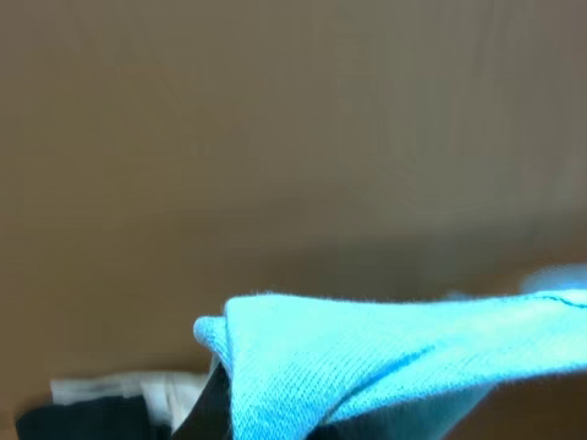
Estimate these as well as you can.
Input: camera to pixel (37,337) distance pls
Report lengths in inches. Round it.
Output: 18
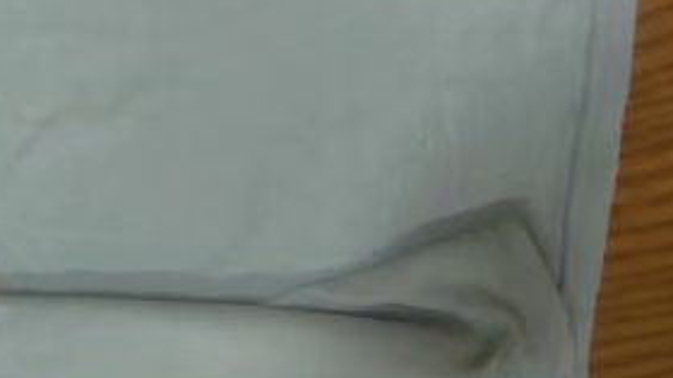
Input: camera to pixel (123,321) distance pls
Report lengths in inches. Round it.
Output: 13
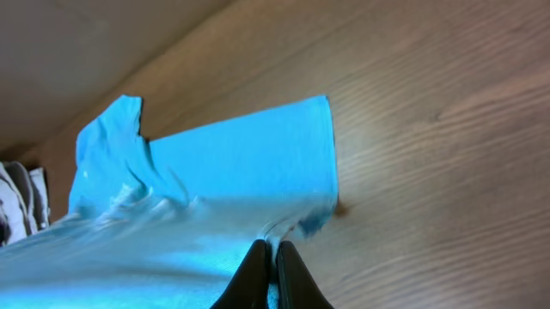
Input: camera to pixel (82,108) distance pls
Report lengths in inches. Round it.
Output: 27
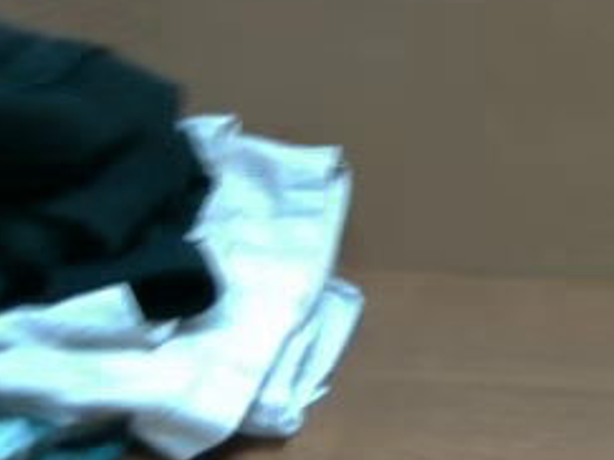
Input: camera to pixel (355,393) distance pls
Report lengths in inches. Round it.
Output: 18
